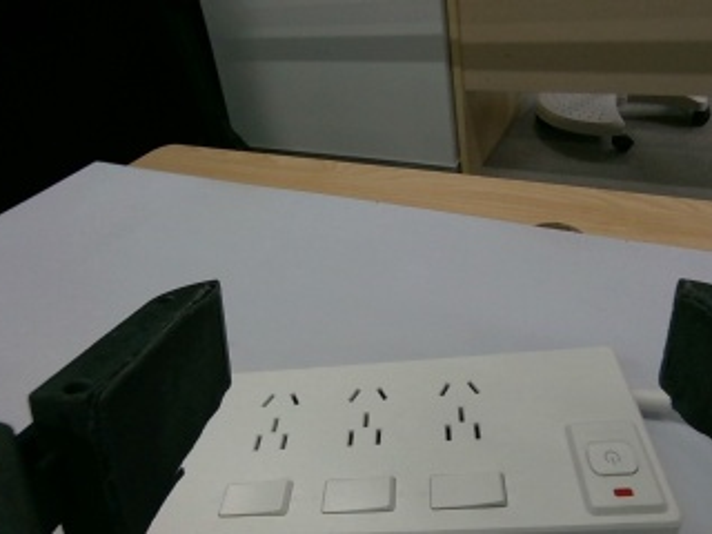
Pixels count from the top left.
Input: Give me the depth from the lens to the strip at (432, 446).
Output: 0.206 metres
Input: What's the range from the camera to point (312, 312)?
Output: 0.328 metres
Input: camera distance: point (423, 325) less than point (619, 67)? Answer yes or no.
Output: Yes
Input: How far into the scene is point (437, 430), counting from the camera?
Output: 0.211 metres
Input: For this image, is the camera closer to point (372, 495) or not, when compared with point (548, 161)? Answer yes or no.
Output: Yes
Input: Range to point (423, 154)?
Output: 1.596 metres
